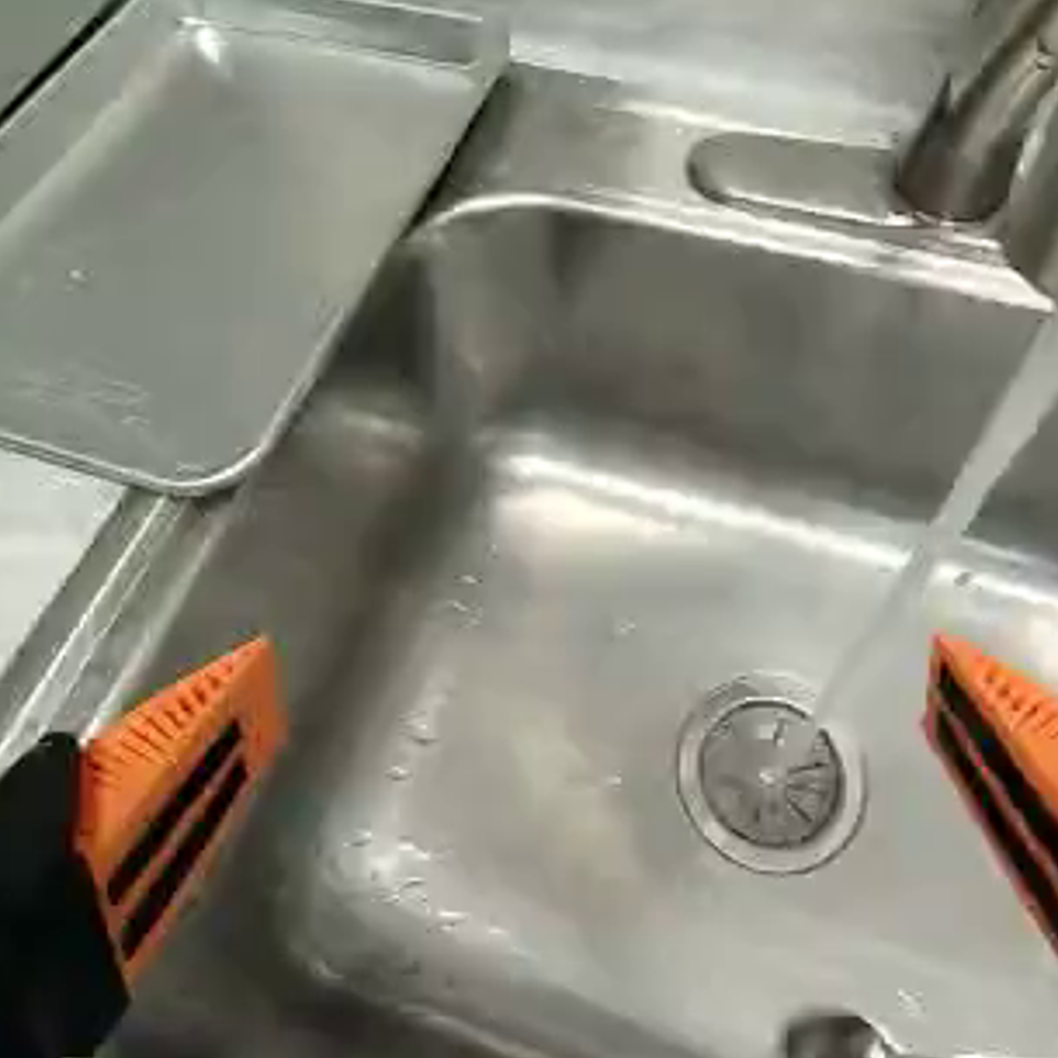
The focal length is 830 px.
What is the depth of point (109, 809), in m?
0.12
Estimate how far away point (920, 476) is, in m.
0.51
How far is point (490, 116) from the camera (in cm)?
47.0
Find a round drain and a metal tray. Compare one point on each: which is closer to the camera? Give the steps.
Round drain: at (768, 778), depth ≈ 49.6 cm
Metal tray: at (123, 293), depth ≈ 40.8 cm
Depths: 40.8 < 49.6
Answer: metal tray
